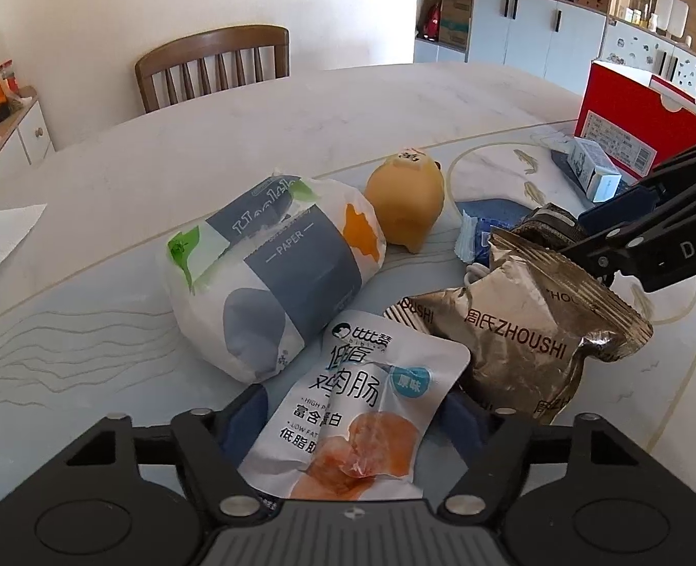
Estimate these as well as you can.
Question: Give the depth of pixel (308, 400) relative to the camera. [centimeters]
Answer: Looks like 16 centimeters.

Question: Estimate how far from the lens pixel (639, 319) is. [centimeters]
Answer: Roughly 13 centimeters.

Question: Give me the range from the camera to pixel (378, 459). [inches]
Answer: Somewhere near 5 inches.

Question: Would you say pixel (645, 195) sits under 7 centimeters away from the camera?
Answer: No.

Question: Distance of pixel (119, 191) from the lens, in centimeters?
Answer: Somewhere near 30 centimeters.

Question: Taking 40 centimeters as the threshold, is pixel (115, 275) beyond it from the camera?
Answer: No.

